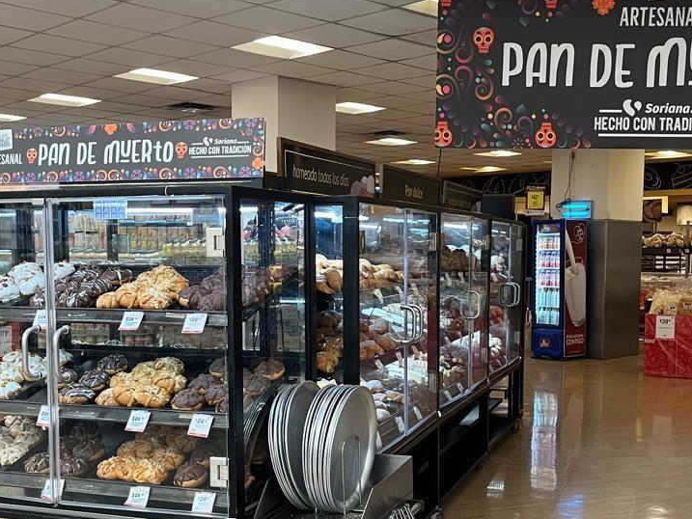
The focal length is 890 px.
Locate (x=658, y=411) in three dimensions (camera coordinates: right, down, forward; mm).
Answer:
(3035, 1476, 8534)

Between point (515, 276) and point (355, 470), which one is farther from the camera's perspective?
point (515, 276)

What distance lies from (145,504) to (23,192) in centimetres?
127

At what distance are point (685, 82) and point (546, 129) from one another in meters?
0.70

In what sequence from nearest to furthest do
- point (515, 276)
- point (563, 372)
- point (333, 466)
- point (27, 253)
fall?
point (333, 466)
point (27, 253)
point (515, 276)
point (563, 372)

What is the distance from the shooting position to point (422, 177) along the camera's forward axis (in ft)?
20.5

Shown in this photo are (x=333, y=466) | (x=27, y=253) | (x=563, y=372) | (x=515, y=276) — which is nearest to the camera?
(x=333, y=466)

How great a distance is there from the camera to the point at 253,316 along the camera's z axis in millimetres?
3553

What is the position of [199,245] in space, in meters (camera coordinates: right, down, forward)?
(-0.56, -0.05, 3.44)

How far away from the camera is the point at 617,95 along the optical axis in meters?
4.41

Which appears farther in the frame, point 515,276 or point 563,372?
point 563,372

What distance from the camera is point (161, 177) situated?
11.2ft

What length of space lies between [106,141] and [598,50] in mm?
2430

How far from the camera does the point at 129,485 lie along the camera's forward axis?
10.9ft

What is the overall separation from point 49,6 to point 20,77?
104 inches

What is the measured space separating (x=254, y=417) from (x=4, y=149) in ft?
4.90

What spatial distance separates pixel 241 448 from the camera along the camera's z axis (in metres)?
3.18

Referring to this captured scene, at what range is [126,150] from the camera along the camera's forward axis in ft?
11.4

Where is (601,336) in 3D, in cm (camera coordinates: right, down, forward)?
(363, 109, 1254)

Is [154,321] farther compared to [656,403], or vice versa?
[656,403]

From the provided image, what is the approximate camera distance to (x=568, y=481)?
6.04 meters

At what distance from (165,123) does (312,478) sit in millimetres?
1469

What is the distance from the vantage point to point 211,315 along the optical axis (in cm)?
324
